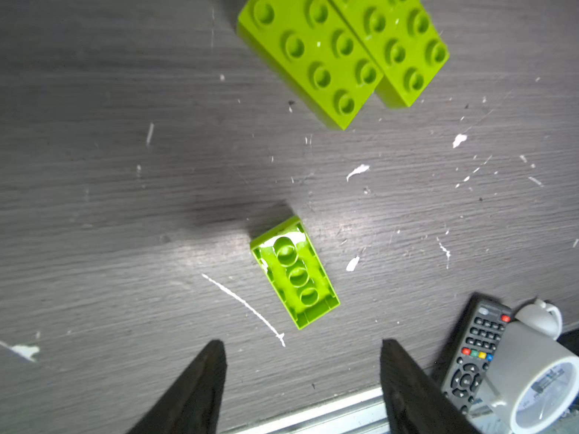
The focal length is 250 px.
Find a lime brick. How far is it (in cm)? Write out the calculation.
Pixel: (284, 253)
Endpoints: (273, 286), (319, 260)
Span in pixels = √((319 - 273)² + (286 - 260)²) = 53 px
True span ≈ 3.1 cm
Distance = focal length · true span / span in pixels = 250 · 3.1 / 53 = 14.6 cm
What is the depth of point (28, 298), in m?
0.126
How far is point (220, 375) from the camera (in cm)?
9.4
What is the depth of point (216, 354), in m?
0.088
